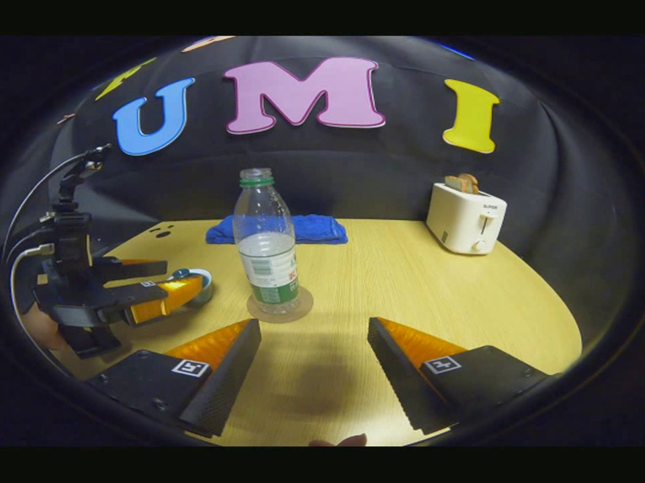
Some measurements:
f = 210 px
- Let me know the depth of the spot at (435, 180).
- Estimated at 50.9 centimetres.
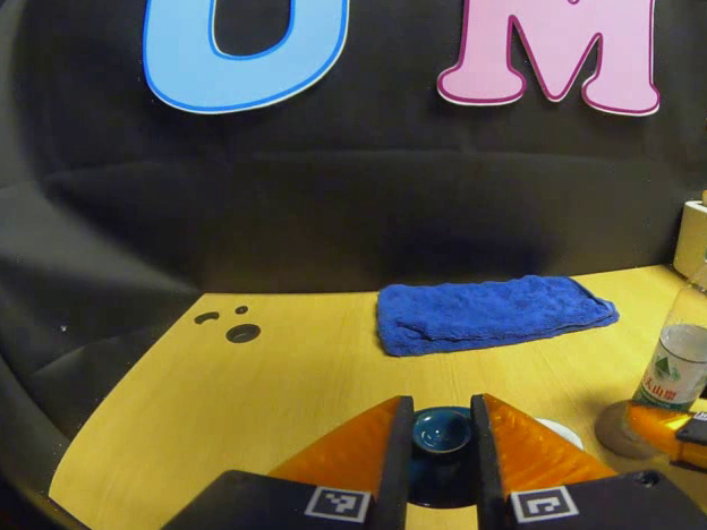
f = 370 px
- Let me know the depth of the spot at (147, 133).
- Estimated at 44.3 centimetres.
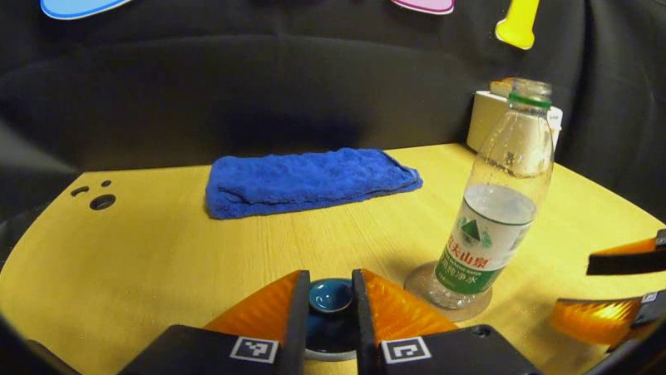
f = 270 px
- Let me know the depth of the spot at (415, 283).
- Estimated at 25.8 centimetres.
